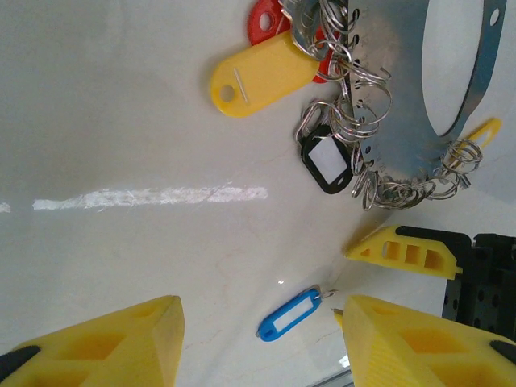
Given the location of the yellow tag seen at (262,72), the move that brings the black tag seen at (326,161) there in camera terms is 33 mm to the left, 29 mm up and 43 mm back.
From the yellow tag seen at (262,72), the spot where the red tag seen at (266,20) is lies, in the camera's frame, 1 mm to the right, 18 mm up and 3 mm back.
